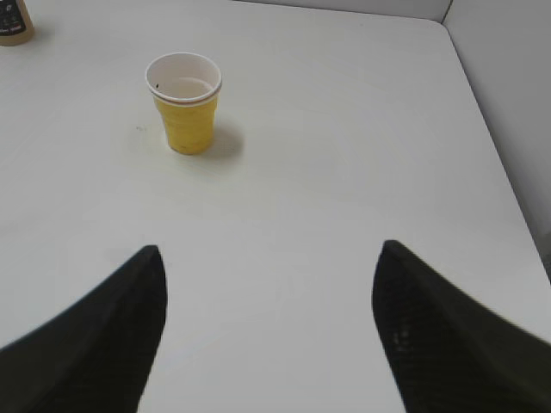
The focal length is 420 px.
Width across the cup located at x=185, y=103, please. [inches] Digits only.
2.4
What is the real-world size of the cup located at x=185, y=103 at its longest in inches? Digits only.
3.8
